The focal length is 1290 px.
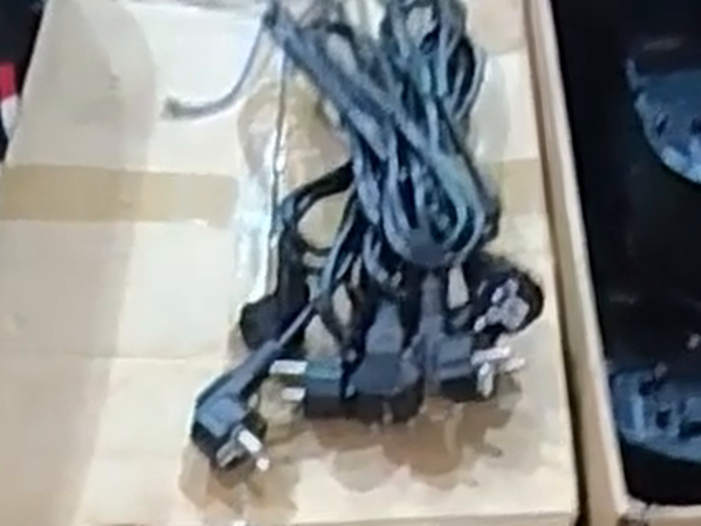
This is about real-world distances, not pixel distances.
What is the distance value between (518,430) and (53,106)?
1.298 feet

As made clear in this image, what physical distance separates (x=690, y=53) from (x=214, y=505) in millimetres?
469

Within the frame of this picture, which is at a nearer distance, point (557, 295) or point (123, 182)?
point (557, 295)

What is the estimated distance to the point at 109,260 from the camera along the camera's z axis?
0.79m

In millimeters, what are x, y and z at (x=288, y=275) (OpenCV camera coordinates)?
(-34, 7, 723)

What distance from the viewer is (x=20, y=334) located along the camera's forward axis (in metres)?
0.76

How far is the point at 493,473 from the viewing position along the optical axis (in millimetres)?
665

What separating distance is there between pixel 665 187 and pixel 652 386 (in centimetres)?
17.2

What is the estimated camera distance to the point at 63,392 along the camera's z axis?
0.73 metres

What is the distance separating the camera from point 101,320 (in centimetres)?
76.2

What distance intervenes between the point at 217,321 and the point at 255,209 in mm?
100

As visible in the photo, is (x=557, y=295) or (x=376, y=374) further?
(x=557, y=295)

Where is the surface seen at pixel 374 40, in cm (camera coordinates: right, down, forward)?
(1.7, -14.6, 85.9)

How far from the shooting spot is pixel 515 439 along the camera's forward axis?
0.68 meters

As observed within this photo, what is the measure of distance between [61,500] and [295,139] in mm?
311

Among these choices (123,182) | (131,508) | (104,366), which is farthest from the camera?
(123,182)

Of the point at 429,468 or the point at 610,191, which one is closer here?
the point at 429,468

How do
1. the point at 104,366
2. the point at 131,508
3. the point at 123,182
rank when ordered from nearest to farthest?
1. the point at 131,508
2. the point at 104,366
3. the point at 123,182

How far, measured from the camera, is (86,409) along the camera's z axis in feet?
2.36

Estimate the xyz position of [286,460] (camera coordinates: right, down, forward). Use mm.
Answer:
(-34, 106, 689)

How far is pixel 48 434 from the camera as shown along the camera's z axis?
707 millimetres

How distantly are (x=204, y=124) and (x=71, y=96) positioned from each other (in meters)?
0.09

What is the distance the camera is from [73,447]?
702 mm
